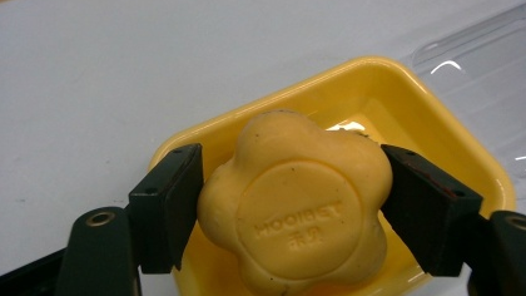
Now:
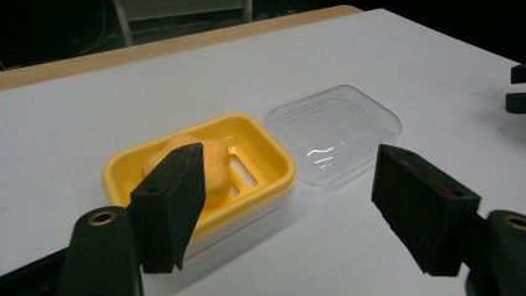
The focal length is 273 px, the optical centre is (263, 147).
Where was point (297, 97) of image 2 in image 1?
[451, 14]
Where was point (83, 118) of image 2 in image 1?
[115, 50]
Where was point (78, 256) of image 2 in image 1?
on the gripper
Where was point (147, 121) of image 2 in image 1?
[207, 56]
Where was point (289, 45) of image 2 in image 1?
out of view
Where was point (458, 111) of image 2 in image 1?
out of view
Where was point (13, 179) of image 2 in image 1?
[31, 152]
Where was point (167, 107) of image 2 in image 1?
[236, 31]
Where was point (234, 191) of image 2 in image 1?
hidden
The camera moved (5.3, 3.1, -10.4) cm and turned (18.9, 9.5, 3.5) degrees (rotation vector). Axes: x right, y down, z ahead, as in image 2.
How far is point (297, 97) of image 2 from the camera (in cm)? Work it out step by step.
Match in image 1: (451, 14)
Lens distortion: small
Corrected for the turn = (451, 14) rotated by (-18.9, -9.5, -3.5) degrees = (373, 112)
Disparity in x = 373 - 297 = 76 px
Pixels from centre = 373 - 263 = 110 px
Depth = (focal length · move right - pixels from centre · move ahead) / disparity = (273 · 5.3 - 110 · (-10.4)) / 76 = (1446.9 - (-1144)) / 76 = 2590.9 / 76 = 34.1 cm
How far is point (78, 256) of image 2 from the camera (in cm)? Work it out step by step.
Match in image 1: it moves with the camera, so can't triangulate
Depth by eye ≈ 5.2 cm
